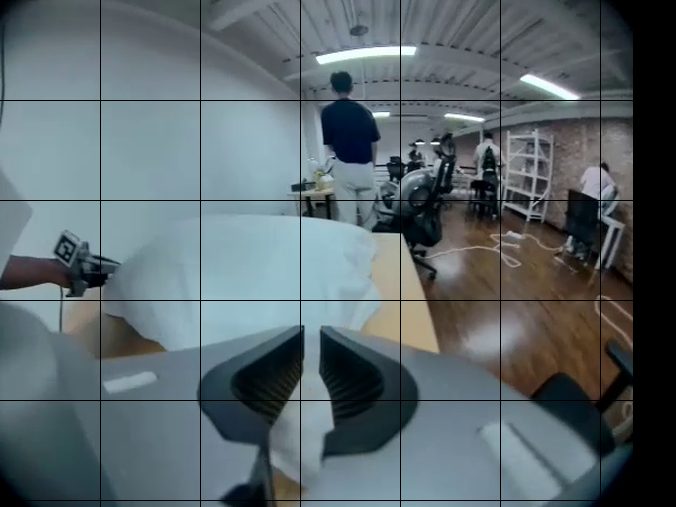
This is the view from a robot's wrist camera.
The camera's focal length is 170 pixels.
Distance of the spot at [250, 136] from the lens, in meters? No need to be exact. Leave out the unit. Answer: 1.8
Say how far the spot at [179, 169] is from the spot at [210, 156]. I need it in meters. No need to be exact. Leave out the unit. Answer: 0.4
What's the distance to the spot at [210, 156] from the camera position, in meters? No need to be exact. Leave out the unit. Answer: 1.3
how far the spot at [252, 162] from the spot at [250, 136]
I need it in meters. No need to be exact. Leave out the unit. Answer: 0.3
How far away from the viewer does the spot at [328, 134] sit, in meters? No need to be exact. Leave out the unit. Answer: 1.2
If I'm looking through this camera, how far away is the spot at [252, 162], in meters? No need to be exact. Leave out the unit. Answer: 1.9
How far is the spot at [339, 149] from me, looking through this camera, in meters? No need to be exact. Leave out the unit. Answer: 1.2
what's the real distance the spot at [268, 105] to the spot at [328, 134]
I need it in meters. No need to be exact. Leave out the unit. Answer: 1.6
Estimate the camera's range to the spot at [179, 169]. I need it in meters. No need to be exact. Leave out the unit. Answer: 1.0
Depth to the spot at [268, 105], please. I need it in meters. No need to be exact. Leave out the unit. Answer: 1.9
